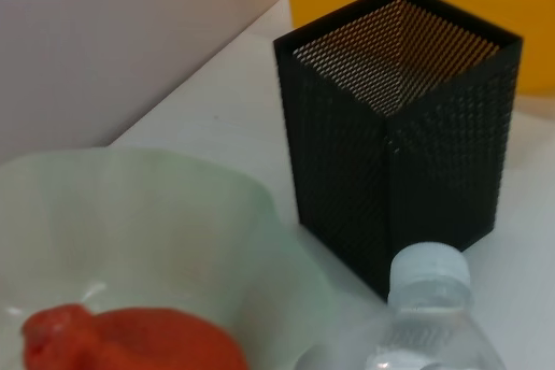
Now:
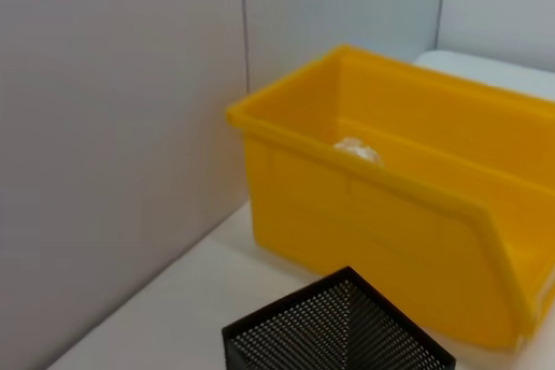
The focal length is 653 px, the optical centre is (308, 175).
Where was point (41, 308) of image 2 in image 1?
[88, 86]
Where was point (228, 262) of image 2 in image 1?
[269, 51]
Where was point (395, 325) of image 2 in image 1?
[449, 25]
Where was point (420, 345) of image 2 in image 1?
[476, 37]
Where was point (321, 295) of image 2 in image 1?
[372, 14]
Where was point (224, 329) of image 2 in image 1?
[278, 43]
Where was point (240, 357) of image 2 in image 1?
[293, 59]
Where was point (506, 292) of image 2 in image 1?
out of view
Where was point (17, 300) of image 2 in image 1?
[64, 74]
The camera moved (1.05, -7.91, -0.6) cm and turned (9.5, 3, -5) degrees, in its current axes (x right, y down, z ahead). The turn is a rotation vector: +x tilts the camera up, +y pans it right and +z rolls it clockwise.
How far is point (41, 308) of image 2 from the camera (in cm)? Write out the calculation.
Match in image 1: (88, 86)
Lens distortion: small
Corrected for the turn = (88, 86) rotated by (-9.5, -3, 5) degrees = (56, 174)
Shift in y = 174 - 308 = -134 px
Pixels from centre = 174 - 175 = -1 px
Depth = (focal length · move down - pixels from centre · move ahead) / shift = (653 · (-7.91) - (-1) · (-0.6)) / (-134) = (-5165.23 - 0.6) / (-134) = -5165.83 / (-134) = 38.6 cm
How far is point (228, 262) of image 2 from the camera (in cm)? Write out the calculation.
Match in image 1: (269, 51)
Lens distortion: small
Corrected for the turn = (269, 51) rotated by (-9.5, -3, 5) degrees = (242, 156)
Shift in y = 156 - 262 = -106 px
Pixels from centre = 156 - 175 = -19 px
Depth = (focal length · move down - pixels from centre · move ahead) / shift = (653 · (-7.91) - (-19) · (-0.6)) / (-106) = (-5165.23 - 11.4) / (-106) = -5176.63 / (-106) = 48.8 cm
